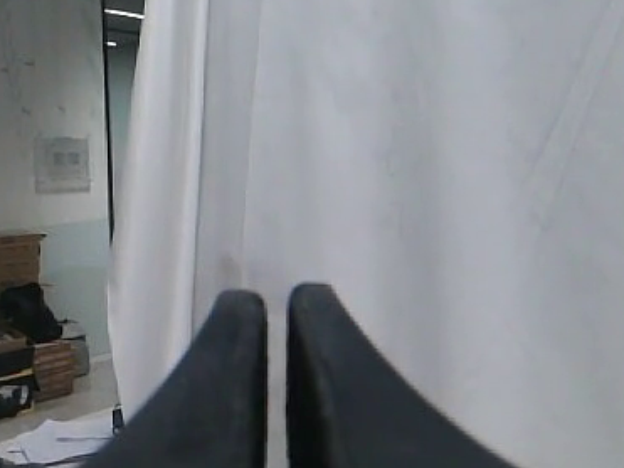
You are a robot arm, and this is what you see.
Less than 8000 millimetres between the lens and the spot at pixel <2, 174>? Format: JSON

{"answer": true}

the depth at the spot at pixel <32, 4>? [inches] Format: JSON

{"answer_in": 213.1}

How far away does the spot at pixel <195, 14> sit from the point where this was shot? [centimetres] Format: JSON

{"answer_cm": 104.0}

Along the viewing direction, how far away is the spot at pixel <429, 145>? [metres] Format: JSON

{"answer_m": 0.857}

